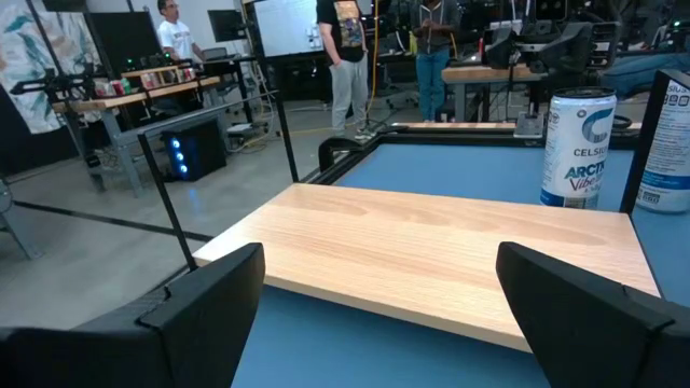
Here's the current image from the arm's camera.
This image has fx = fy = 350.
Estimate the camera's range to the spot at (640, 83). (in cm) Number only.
197.1
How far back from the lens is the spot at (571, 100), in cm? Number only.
35.3
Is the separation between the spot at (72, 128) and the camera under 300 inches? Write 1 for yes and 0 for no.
1
